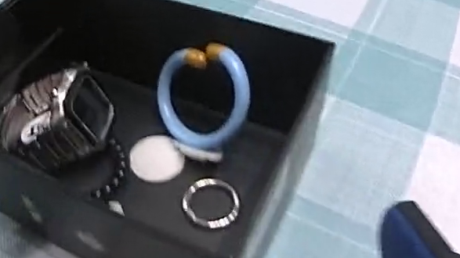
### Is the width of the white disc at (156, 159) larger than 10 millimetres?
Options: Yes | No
Yes

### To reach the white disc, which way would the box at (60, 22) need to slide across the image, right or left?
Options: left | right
right

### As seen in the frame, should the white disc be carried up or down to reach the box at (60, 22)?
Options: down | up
up

